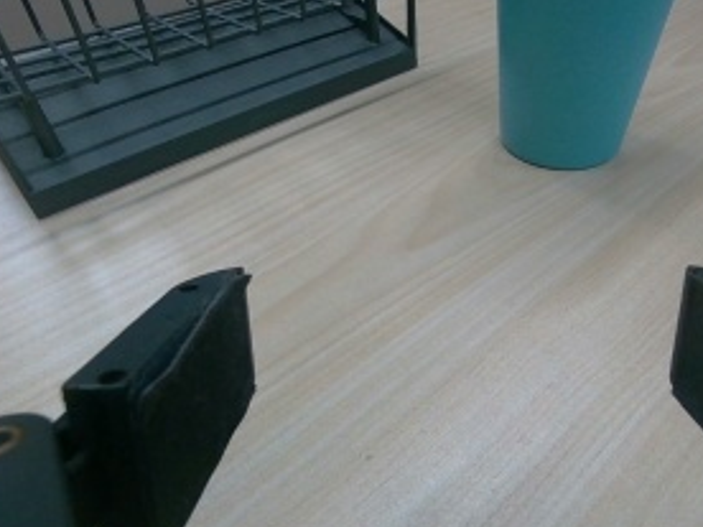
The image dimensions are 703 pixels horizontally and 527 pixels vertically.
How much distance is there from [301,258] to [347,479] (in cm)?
9.3

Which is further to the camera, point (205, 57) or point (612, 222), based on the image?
point (205, 57)

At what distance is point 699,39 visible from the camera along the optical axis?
1.159 ft

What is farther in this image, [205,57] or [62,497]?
[205,57]

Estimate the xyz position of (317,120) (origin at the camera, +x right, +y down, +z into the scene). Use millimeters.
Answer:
(-18, -78, 304)

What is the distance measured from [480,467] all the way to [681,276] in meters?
0.11

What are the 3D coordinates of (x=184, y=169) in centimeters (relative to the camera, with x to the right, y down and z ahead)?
(-7.9, -4.5, 27.7)

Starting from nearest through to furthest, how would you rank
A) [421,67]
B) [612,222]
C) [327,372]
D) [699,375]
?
[699,375]
[327,372]
[612,222]
[421,67]

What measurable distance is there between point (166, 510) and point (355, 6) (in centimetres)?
34.8

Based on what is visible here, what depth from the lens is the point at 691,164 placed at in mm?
240

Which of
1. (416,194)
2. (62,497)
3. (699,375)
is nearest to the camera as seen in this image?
(62,497)

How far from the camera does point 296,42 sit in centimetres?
33.1

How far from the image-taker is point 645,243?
20.3 cm

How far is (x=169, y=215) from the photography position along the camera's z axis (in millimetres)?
249

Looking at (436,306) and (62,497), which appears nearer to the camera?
(62,497)

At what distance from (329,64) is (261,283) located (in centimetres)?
16.8

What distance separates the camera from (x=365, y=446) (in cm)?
15.4

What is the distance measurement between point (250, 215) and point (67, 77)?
0.423 ft

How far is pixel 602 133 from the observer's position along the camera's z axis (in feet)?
0.76

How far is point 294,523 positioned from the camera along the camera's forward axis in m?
0.14

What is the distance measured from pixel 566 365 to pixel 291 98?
0.21 metres

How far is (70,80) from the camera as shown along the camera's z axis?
282 mm

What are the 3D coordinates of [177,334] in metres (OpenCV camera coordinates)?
(-0.023, 0.010, 0.079)
